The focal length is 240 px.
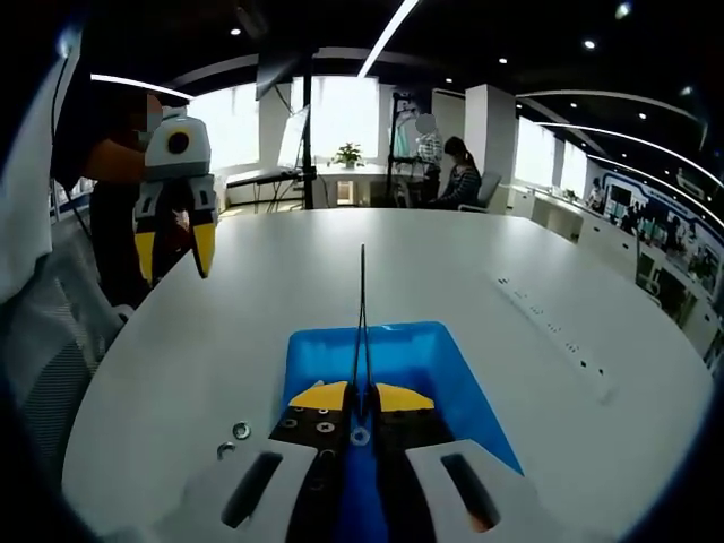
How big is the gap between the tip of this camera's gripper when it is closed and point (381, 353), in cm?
6.3

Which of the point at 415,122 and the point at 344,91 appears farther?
the point at 344,91

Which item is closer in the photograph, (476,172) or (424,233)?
(424,233)

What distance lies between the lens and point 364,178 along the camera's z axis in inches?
83.22

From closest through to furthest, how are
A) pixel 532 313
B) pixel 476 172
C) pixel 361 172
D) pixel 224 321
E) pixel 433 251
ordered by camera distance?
1. pixel 224 321
2. pixel 532 313
3. pixel 433 251
4. pixel 476 172
5. pixel 361 172

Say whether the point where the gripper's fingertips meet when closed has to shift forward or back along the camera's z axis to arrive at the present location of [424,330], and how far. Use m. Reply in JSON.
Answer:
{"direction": "forward", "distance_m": 0.060}

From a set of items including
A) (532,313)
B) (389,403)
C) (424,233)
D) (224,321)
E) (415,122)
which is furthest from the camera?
(415,122)

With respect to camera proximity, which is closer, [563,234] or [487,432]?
[487,432]

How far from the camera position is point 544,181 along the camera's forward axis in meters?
3.940

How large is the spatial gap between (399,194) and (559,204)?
217.3 cm

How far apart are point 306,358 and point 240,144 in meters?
4.670

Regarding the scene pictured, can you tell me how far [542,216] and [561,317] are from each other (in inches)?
112.45

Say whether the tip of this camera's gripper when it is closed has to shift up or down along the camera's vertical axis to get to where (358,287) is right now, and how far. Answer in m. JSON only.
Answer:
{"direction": "up", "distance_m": 0.046}

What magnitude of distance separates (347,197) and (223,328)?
361.5cm

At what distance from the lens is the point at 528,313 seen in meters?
0.276

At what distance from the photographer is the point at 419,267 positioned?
1.274 feet

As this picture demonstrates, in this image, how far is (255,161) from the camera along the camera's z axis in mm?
3687

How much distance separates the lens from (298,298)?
300mm

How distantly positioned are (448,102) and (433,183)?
273.5cm

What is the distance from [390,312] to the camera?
28.1 cm

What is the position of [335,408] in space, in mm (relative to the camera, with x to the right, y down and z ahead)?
(-11, 51, 83)

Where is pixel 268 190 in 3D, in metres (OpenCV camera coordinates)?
(-1.734, -1.575, 3.938)

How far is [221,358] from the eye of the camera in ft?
0.652

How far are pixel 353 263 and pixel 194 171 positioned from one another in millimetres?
277

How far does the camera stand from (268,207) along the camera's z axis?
3776 millimetres

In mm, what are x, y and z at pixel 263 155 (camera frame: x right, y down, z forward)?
(-1827, -2203, 3678)

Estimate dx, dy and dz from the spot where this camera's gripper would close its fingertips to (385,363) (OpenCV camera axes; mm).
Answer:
(14, 12, 67)
